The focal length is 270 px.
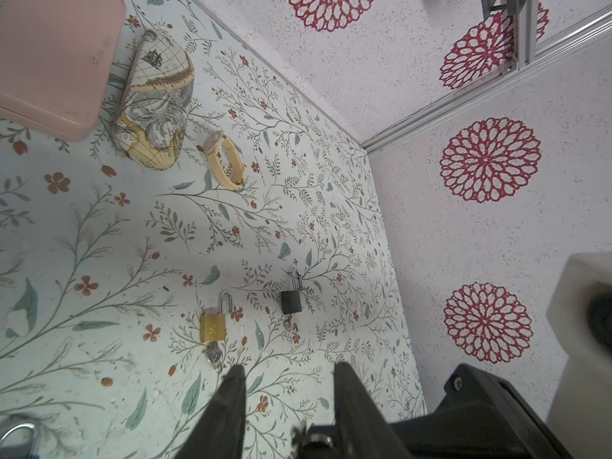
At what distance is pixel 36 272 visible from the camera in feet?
0.581

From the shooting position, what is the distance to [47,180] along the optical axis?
7.68 inches

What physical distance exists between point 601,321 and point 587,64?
0.809 m

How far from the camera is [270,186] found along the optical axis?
412mm

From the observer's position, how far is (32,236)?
0.180 metres

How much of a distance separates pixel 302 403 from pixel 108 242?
0.934ft

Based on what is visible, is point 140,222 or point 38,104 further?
point 140,222

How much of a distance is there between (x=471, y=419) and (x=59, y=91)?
31.6cm

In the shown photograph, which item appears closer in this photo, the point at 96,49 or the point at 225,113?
the point at 96,49

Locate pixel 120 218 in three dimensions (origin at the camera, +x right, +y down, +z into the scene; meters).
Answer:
(-0.166, -0.009, 0.230)

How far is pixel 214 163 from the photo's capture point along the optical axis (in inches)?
12.29

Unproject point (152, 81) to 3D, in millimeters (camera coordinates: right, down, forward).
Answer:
(-150, -135, 249)

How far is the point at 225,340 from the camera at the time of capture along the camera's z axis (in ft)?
0.918

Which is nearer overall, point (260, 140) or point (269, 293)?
point (269, 293)

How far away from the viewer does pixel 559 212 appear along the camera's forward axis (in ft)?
1.962

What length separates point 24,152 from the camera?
18.8cm

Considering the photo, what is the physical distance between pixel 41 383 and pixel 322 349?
12.44 inches
